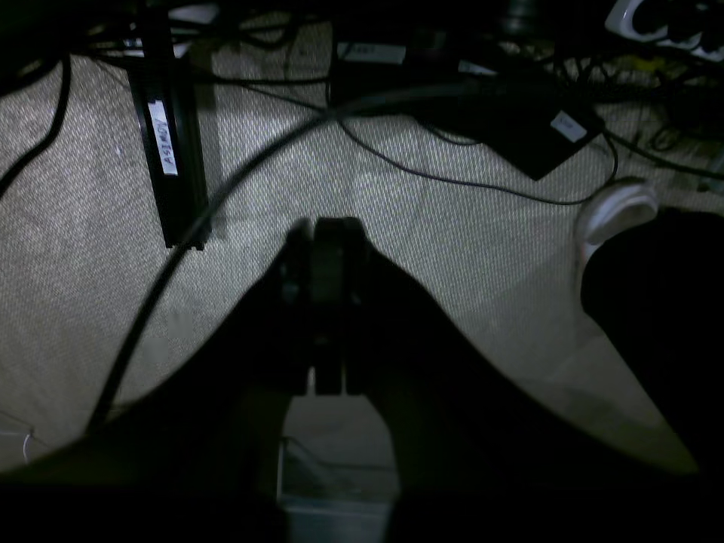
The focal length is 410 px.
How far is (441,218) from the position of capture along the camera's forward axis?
1.725ft

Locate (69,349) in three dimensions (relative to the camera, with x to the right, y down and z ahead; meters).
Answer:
(-0.461, 0.123, 0.644)

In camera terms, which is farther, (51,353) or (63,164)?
(51,353)

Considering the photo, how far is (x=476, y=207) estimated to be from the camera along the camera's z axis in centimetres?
52.1

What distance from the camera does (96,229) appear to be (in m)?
0.504

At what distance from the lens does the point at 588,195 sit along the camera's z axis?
514mm

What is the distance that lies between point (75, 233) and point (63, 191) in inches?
2.30

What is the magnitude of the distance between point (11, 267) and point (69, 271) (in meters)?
0.072

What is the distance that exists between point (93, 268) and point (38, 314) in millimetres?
140

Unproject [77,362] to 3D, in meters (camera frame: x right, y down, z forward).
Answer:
(-0.463, 0.148, 0.664)

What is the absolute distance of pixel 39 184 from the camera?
46.0 cm

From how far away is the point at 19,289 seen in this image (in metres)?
0.560

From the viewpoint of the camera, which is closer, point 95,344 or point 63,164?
point 63,164

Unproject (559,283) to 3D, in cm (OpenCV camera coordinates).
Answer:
(28.6, 1.8, 60.3)

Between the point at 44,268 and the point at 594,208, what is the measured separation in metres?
0.711

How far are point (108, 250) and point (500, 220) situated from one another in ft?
1.657

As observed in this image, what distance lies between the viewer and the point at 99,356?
2.158 ft

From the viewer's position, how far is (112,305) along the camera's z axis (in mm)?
586

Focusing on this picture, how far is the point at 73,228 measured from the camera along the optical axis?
50.1 centimetres

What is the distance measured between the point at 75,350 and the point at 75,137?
37.3cm
